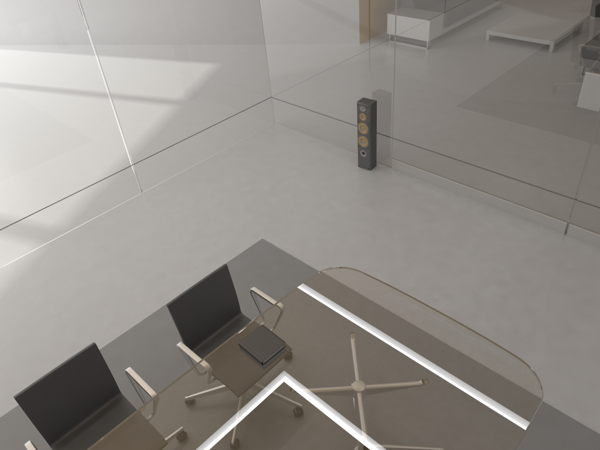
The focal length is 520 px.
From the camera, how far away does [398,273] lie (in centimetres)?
400

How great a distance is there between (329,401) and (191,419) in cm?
62

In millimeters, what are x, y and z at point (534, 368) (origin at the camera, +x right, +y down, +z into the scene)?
(1456, 891, 3231)

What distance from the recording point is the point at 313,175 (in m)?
5.22

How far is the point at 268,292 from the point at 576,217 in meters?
2.46

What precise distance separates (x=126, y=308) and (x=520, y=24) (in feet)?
11.6

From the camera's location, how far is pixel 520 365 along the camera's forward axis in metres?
2.41

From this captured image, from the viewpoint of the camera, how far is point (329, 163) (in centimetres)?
537

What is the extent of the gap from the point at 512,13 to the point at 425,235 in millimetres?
1773

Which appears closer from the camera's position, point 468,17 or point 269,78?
point 468,17

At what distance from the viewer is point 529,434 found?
9.48ft

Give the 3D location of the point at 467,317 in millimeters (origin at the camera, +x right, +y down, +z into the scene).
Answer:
(1163, 639, 3599)

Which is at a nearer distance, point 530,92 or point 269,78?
point 530,92

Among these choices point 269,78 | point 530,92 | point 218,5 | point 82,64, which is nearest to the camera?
point 530,92

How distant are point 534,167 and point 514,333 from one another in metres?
1.40

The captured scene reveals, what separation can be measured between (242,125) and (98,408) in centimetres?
377

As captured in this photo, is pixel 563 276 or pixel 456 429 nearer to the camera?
pixel 456 429

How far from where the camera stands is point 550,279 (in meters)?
3.82

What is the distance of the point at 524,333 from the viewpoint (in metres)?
3.45

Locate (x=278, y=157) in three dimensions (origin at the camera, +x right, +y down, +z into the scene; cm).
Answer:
(-23, -72, 555)

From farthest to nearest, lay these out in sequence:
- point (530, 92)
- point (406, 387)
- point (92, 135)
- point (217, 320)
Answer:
point (92, 135)
point (530, 92)
point (217, 320)
point (406, 387)

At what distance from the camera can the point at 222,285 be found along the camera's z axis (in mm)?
3044

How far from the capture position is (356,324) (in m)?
2.69
